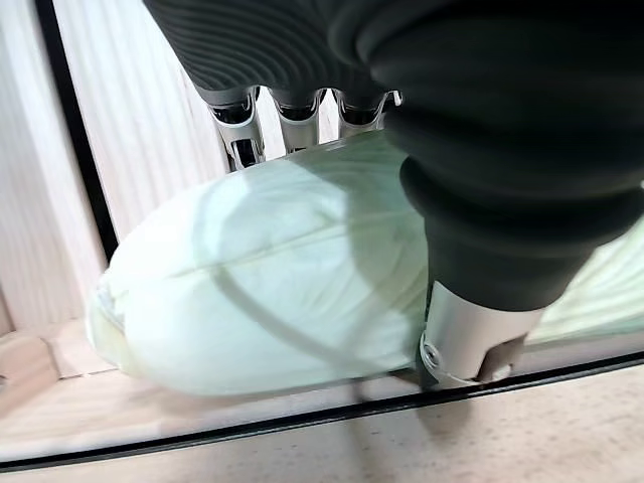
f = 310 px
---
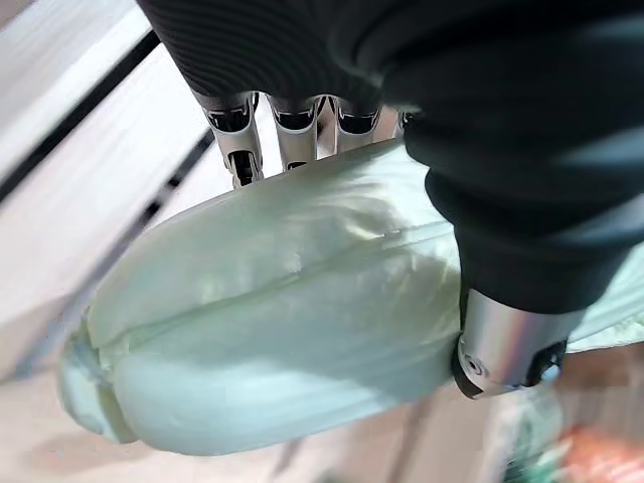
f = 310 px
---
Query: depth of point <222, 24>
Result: The depth is 2.5 inches.
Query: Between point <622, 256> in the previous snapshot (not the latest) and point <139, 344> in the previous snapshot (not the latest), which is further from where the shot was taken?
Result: The farther one is point <139, 344> in the previous snapshot (not the latest).
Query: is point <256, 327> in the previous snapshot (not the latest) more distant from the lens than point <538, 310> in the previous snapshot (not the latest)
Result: yes
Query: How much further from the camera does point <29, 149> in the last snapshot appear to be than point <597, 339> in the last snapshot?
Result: I'd say 3.6 inches.
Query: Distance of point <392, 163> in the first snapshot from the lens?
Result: About 4.3 inches from the camera.
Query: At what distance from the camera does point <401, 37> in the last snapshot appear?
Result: About 1.9 inches.
